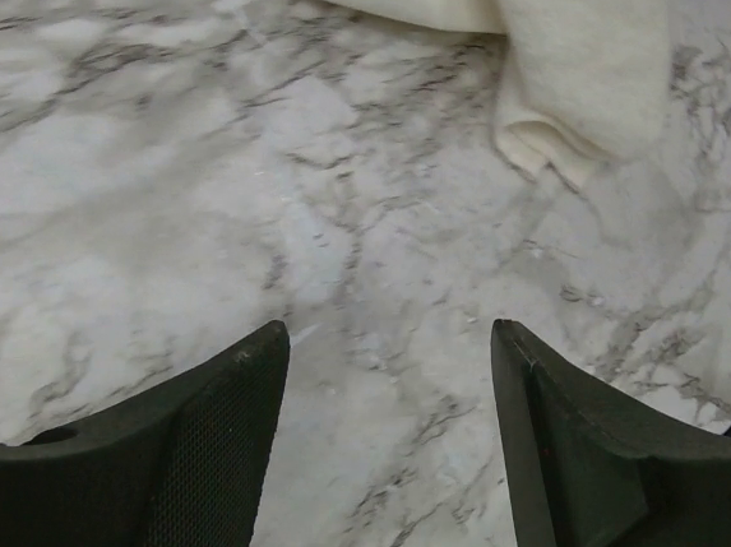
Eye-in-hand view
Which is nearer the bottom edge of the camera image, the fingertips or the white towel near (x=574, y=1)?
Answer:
The fingertips are nearer the bottom of the camera image than the white towel near (x=574, y=1).
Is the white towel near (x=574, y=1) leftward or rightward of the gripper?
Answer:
To reach the white towel near (x=574, y=1), the hand has to go right.
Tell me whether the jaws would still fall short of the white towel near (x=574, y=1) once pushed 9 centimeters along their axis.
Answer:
yes
